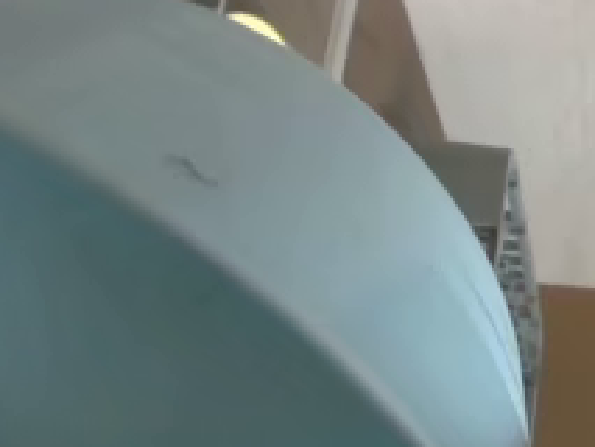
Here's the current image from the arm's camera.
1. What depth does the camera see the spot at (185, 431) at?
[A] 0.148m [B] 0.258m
[A] 0.148m
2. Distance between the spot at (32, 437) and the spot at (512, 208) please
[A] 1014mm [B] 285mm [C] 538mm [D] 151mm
[C] 538mm
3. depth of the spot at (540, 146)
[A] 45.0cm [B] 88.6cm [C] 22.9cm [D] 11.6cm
[B] 88.6cm
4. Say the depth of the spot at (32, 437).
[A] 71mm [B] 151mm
[B] 151mm
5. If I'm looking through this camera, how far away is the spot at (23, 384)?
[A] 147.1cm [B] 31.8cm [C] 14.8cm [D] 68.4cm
[C] 14.8cm
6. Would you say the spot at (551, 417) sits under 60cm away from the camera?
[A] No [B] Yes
[A] No
